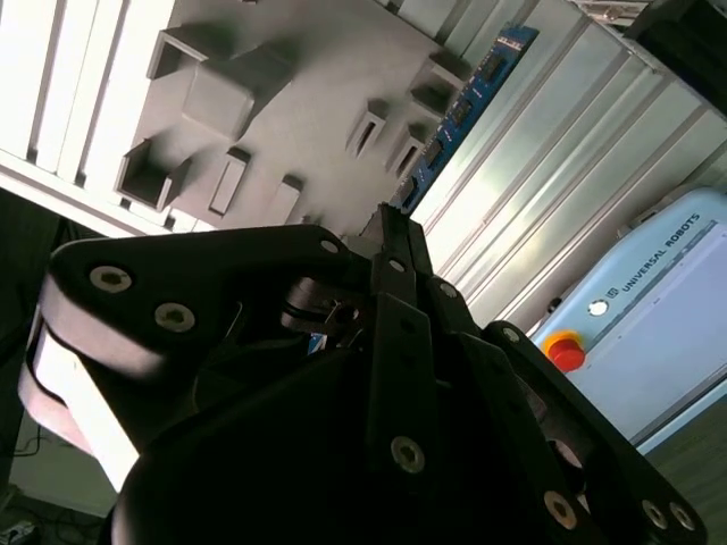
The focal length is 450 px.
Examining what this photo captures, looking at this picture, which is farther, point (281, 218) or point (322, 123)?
point (281, 218)

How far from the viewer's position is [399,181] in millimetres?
348

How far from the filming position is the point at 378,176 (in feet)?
1.196

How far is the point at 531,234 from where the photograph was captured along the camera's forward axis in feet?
1.297

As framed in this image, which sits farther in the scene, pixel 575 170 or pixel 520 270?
pixel 520 270

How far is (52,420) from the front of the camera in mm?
88

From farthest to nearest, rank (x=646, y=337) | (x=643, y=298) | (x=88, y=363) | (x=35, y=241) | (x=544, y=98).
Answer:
1. (x=35, y=241)
2. (x=646, y=337)
3. (x=643, y=298)
4. (x=544, y=98)
5. (x=88, y=363)

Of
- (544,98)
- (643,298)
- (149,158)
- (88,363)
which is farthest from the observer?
(643,298)

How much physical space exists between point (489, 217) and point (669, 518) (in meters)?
0.320

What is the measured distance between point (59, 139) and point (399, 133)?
0.899 ft

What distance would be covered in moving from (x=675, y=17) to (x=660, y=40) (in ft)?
0.044

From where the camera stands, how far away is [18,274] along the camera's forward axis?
1.381m

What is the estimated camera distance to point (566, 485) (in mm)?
75

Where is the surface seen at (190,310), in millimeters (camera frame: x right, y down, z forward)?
(-30, 7, 77)

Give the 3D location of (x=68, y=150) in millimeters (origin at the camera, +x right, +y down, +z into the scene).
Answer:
(-241, -97, 366)

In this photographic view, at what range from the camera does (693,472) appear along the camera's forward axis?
2.058m

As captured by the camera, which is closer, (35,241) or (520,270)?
(520,270)

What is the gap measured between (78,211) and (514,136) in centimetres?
37.6

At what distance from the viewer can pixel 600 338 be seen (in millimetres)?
408

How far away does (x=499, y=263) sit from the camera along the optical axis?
0.413 meters

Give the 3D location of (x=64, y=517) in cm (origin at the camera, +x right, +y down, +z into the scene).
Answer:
(-135.0, 112.7, 201.7)

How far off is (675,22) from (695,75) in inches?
1.31

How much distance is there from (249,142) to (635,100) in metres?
0.294
